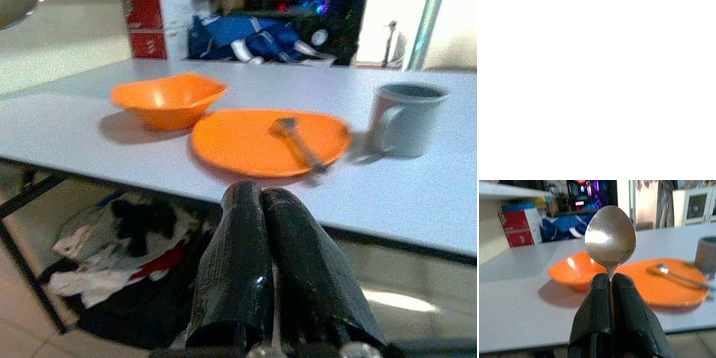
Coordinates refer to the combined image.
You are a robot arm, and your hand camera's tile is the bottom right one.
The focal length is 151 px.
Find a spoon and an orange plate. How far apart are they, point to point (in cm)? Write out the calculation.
Spoon: pixel (610, 239), depth ~ 13.1 cm
Orange plate: pixel (672, 279), depth ~ 38.5 cm
Difference in the image plane ~ 18.5 cm
Depth difference = 38.5 - 13.1 = 25.4 cm
Distance = sqrt(difference in the image plane**2 + depth difference**2) = sqrt(18.5**2 + 25.4**2) = 31.4 cm
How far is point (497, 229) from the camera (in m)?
0.81
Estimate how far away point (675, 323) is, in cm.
27.3
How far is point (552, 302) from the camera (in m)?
0.36
